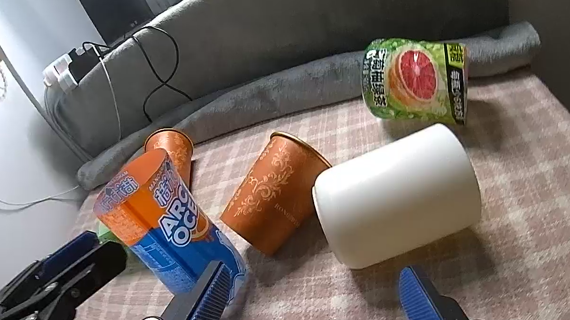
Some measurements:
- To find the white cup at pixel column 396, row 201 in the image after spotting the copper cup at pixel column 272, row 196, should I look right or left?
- right
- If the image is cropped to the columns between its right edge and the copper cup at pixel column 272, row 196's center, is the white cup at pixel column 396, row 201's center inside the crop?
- yes
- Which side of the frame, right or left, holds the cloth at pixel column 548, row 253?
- right
